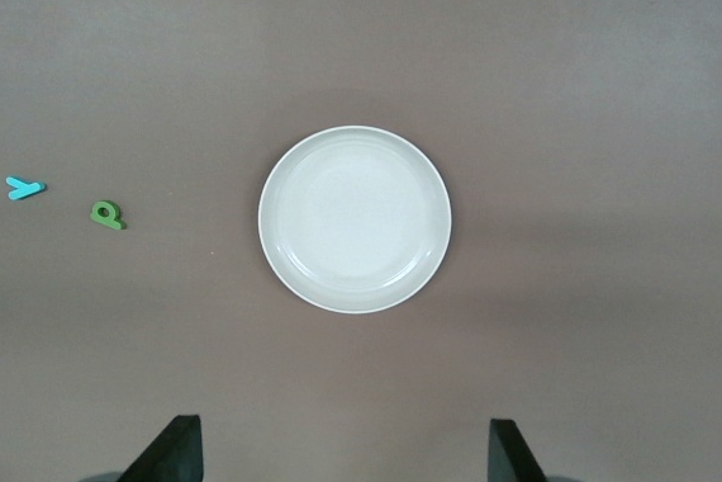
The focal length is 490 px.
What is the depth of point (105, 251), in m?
0.526
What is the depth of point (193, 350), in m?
0.564
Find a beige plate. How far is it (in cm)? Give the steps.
Pixel: (355, 220)
Edge pixels: (259, 220), (451, 220)
Apparent size = 451 − 259 = 192 px
Real size ≈ 19.8 cm
Depth = focal length × real size ÷ apparent size = 490 × 19.8 ÷ 192 = 50.5 cm
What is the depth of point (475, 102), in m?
0.497
